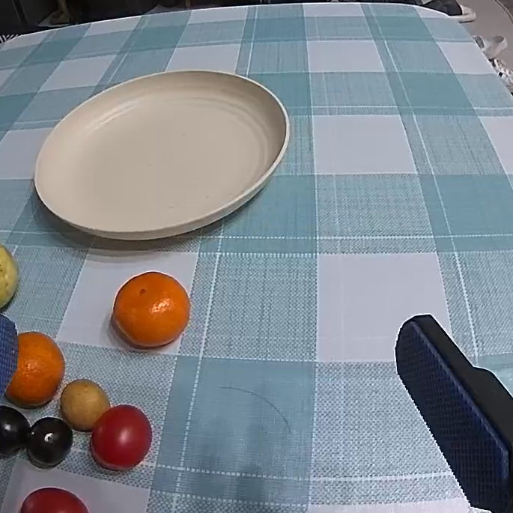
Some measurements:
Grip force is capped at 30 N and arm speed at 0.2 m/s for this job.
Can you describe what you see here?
A cream plate sits empty on a checked tablecloth, with oranges and small round red, black and brownish items near the lower left, and dark gripper fingers at the edges.
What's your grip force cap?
30 N
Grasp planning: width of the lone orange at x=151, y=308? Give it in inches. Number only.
1.6
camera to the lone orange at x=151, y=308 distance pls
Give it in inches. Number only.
9.0
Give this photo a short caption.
Empty plate and fruit on checked cloth
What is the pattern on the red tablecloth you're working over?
The tablecloth isn't red; it's a blue-green and white check.
